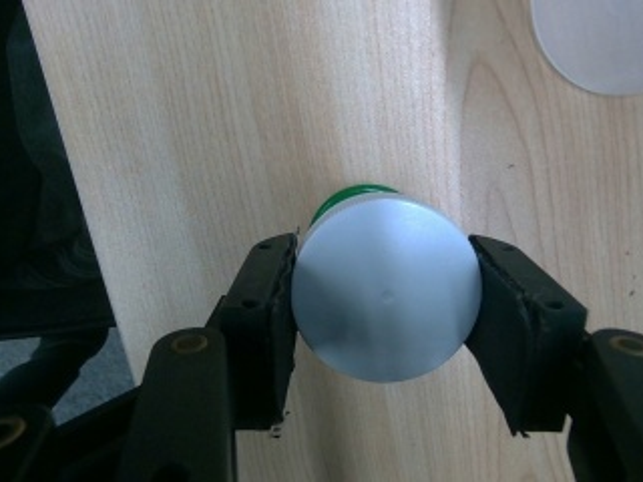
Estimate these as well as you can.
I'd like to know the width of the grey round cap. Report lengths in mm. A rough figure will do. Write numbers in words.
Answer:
thirty-seven millimetres
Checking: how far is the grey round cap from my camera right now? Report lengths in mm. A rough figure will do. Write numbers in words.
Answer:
eighty-four millimetres
